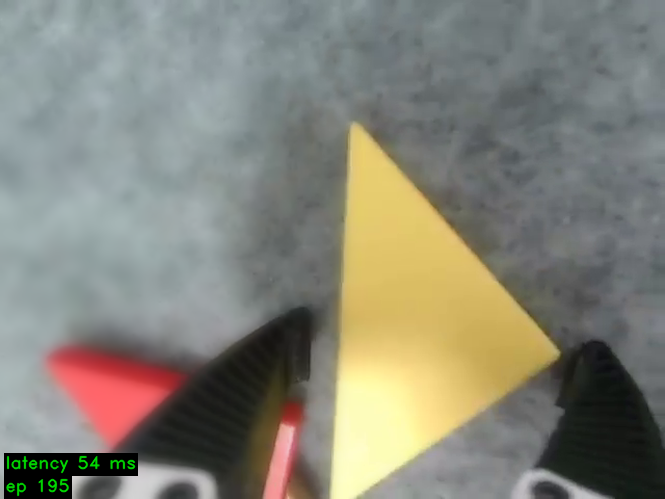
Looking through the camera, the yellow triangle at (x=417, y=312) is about 10.8 centimetres away.
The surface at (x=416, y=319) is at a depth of 10.8 centimetres.
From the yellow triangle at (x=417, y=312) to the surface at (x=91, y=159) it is 8.3 centimetres.
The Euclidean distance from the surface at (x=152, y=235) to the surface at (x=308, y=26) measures 6.0 centimetres.
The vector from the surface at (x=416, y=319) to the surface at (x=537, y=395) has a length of 3.6 centimetres.
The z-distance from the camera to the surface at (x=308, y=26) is 9.6 centimetres.
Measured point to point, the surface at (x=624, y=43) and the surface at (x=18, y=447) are 18.6 centimetres apart.
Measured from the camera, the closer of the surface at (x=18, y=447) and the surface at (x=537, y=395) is the surface at (x=537, y=395).
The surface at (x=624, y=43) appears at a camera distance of 9.2 centimetres.
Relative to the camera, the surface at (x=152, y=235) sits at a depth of 11.3 centimetres.
